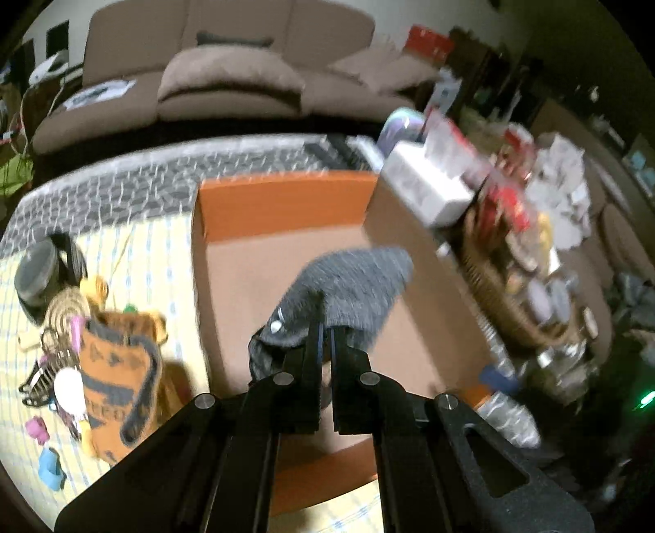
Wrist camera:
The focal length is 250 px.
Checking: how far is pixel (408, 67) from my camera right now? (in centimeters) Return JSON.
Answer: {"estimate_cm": 87.2}
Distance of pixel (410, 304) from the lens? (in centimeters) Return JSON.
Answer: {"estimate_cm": 30.7}
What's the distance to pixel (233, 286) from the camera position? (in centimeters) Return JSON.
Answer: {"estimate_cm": 27.7}
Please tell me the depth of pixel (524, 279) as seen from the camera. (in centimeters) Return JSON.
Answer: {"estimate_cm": 28.3}
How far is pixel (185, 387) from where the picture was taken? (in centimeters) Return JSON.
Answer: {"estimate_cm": 20.6}
